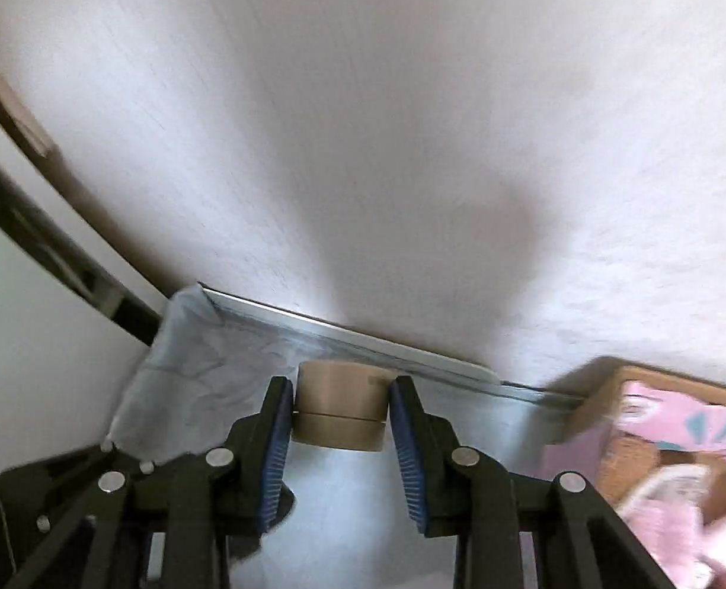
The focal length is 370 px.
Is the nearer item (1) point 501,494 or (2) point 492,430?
(1) point 501,494

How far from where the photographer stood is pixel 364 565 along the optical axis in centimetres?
18.0

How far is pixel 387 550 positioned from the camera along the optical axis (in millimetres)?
183

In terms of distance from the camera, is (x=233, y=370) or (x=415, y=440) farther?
(x=233, y=370)

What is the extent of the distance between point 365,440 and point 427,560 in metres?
0.14

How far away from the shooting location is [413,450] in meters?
0.08

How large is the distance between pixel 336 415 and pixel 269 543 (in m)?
0.17

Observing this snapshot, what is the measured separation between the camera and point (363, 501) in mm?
204

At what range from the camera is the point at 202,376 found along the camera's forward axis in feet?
0.89

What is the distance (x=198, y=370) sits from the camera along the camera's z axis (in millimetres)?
272

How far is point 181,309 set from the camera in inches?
11.42

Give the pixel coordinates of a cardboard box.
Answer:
(694, 449)

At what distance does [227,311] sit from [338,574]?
0.728 ft

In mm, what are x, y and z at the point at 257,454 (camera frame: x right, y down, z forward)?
(-24, 38, 78)

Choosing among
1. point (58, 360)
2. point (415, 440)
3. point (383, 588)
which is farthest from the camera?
point (58, 360)

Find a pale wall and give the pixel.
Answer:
(339, 99)

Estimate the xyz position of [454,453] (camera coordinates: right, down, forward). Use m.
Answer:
(0.021, 0.037, 0.077)

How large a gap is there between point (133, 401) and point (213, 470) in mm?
249

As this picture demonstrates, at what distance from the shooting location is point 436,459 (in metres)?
0.08

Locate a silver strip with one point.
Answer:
(357,339)

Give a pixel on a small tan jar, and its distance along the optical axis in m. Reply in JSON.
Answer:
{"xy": [340, 405], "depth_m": 0.108}
